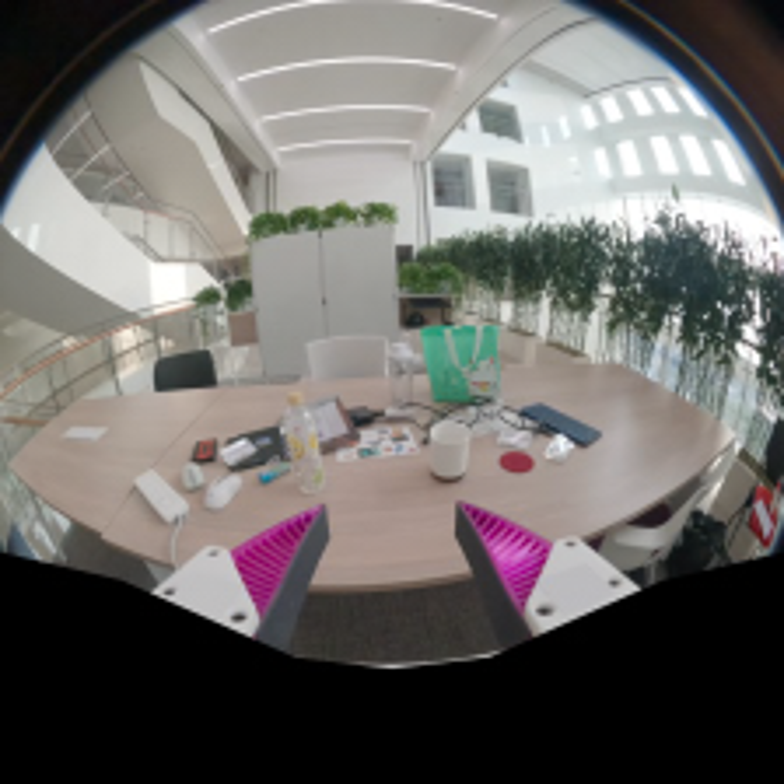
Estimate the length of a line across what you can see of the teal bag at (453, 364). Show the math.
True size: about 23.6 cm
Endpoints: (428, 364), (498, 364)
Apparent size = 498 - 428 = 70 px
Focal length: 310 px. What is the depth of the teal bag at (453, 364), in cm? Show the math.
Depth = focal length * true size / apparent size = 310 * 23.6 / 70 = 104.5 cm
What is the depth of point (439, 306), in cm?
342.6
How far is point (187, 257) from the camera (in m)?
4.53
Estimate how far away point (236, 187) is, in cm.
529.1
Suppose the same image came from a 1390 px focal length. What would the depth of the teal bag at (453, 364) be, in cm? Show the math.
Depth = focal length * true size / apparent size = 1390 * 23.6 / 70 = 468.6 cm
